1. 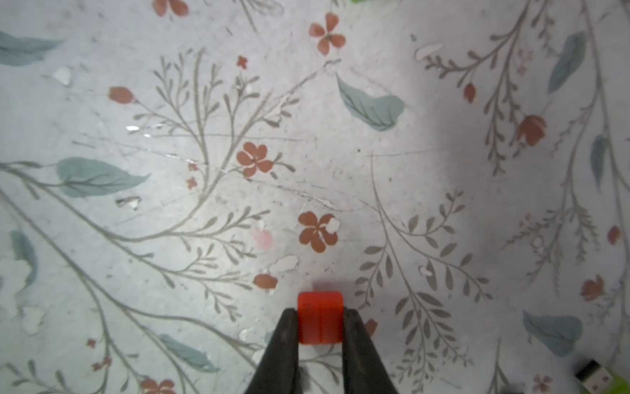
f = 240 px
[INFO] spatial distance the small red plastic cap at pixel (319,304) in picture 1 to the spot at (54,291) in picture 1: 4.1 inches.
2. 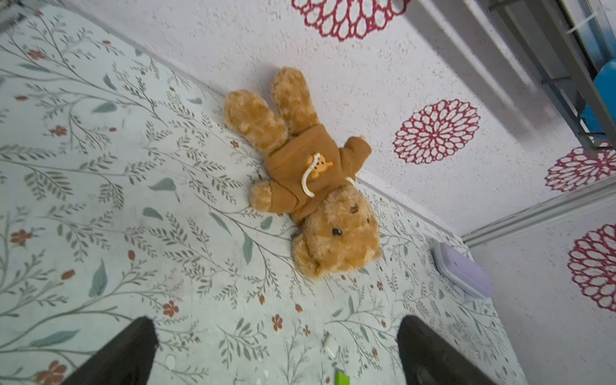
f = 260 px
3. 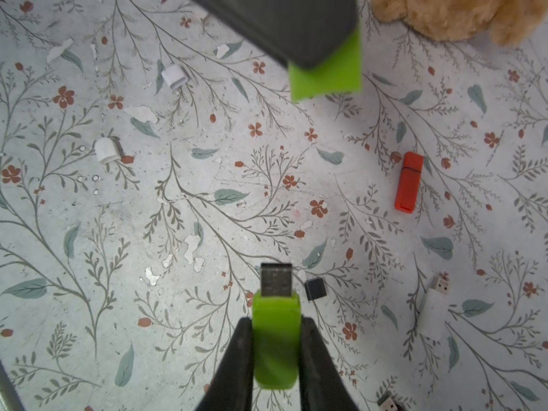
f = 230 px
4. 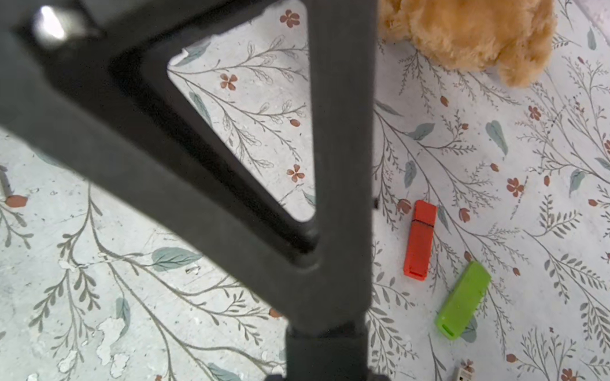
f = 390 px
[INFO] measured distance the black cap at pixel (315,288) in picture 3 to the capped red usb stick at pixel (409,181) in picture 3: 5.2 inches.
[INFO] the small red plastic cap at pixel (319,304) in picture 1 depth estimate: 3.7 inches.
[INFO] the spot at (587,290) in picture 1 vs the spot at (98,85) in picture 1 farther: The spot at (587,290) in picture 1.
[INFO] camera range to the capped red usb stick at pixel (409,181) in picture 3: 8.7 inches.
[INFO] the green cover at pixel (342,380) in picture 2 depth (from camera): 13.1 inches.
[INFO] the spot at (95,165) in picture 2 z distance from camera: 10.3 inches.
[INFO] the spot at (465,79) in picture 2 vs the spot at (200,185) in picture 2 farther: The spot at (465,79) in picture 2.
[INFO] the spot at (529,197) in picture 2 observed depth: 30.3 inches.
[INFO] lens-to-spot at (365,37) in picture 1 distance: 3.4 inches.
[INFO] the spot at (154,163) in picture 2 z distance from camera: 12.1 inches.
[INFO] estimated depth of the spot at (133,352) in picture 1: 4.2 inches.
